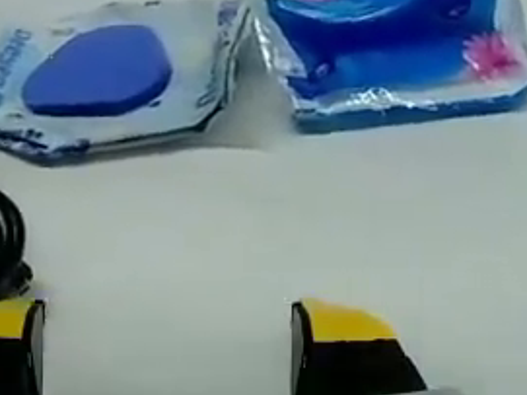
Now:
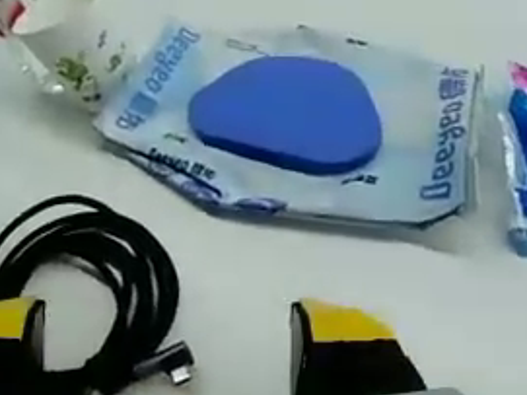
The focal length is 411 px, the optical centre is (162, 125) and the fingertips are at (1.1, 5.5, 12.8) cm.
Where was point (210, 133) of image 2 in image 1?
[38, 103]
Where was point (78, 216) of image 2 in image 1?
out of view
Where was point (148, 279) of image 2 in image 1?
out of view
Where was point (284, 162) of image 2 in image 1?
[94, 111]
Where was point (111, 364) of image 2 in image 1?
out of view
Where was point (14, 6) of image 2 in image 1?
out of view
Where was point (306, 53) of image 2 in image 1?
[111, 23]
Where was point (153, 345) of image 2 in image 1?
[6, 272]
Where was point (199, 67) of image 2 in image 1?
[33, 57]
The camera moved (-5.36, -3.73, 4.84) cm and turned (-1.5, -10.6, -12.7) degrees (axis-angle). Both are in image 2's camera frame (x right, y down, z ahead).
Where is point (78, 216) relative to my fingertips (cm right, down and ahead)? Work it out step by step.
Same point in image 1: out of view, so can't triangulate
Depth by eye ≈ 21.8 cm
Right of the camera ≈ -4.6 cm
Down from the camera ≈ 5.0 cm
Offset = (right, down, depth) − fingertips = (-4.6, 5.0, 21.8) − (1.1, 5.5, 12.8) = (-5.7, -0.5, 9.0) cm
Is that point where the fingertips would close? no
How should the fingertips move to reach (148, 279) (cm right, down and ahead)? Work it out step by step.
Same point in image 1: out of view, so can't triangulate
Depth by eye ≈ 17.6 cm
Right of the camera ≈ -0.6 cm
Down from the camera ≈ 6.9 cm
Offset = (right, down, depth) − fingertips = (-0.6, 6.9, 17.6) − (1.1, 5.5, 12.8) = (-1.7, 1.4, 4.8) cm
Is that point where the fingertips would close? no
